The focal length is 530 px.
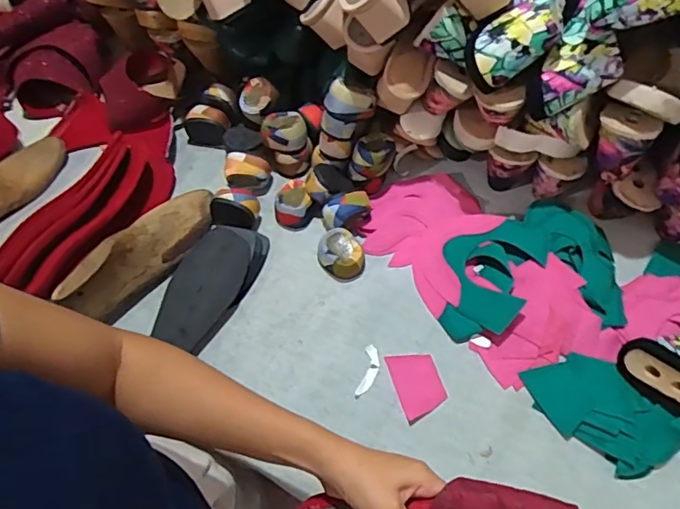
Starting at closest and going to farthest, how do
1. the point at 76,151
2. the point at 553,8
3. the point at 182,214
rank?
the point at 553,8, the point at 182,214, the point at 76,151

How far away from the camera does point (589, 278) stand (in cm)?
64.6

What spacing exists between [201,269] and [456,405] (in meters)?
0.35

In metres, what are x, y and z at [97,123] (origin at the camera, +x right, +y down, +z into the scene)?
(-0.374, -0.203, 0.818)

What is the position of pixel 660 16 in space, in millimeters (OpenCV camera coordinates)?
(289, -215, 478)

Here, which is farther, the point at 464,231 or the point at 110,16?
the point at 110,16

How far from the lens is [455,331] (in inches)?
25.45

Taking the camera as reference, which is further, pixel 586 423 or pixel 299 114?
pixel 299 114

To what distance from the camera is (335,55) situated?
2.366ft

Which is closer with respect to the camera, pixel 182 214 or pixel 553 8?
pixel 553 8

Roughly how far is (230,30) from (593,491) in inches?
27.98

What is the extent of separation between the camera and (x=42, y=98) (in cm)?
82.0

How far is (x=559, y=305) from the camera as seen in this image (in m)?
0.64

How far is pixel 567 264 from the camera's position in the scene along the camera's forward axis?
65.4 centimetres

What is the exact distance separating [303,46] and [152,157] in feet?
0.84

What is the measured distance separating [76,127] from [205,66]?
0.727 feet

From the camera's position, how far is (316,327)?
0.65m

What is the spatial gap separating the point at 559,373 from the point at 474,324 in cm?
10.8

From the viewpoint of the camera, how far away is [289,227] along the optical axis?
0.73 metres

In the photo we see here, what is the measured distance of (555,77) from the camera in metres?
0.55

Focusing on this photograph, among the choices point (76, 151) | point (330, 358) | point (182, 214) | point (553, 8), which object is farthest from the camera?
point (76, 151)

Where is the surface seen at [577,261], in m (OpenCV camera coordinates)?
(0.294, 0.009, 0.657)

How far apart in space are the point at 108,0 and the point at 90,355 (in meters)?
0.65
